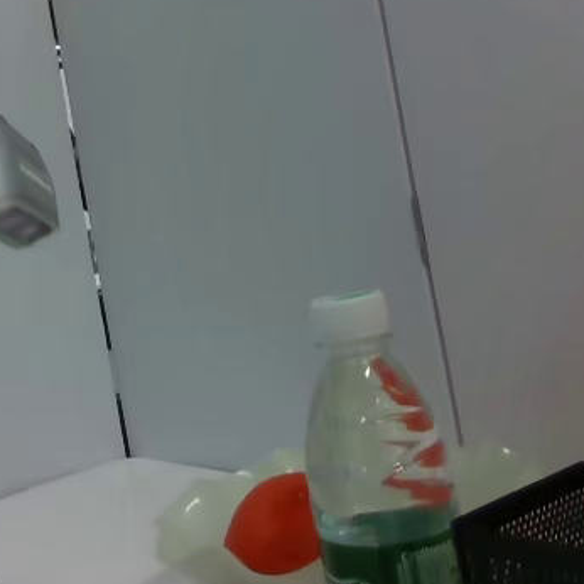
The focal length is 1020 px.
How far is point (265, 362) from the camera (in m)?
0.821
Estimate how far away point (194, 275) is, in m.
0.880
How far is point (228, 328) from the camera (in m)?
0.853
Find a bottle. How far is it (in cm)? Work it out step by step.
Position in the image: (382, 493)
Endpoints: (308, 455), (439, 440)
Size in the image = sqrt((439 - 308)**2 + (455 - 440)**2) = 132 px
Real size ~ 5.3 cm
Depth = focal length * real size / size in the image = 1020 * 5.3 / 132 = 41.0 cm
